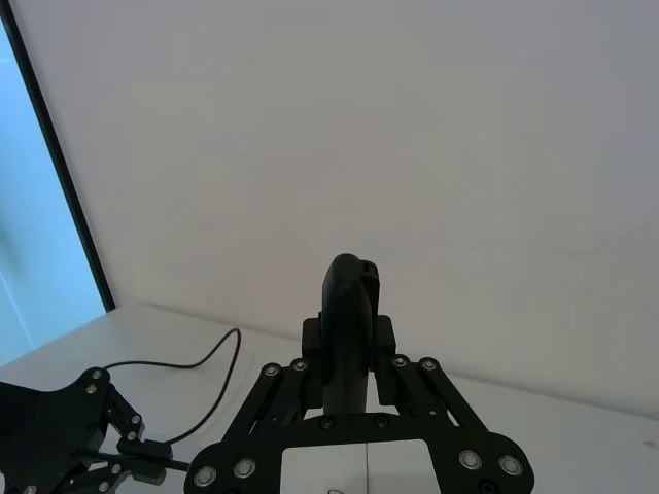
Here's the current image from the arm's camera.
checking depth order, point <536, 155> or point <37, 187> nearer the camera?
Point <536, 155>

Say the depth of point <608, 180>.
About 0.372 metres

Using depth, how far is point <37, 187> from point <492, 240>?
About 1.090 metres

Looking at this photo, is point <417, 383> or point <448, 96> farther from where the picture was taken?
Point <448, 96>

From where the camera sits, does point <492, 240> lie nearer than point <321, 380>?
No

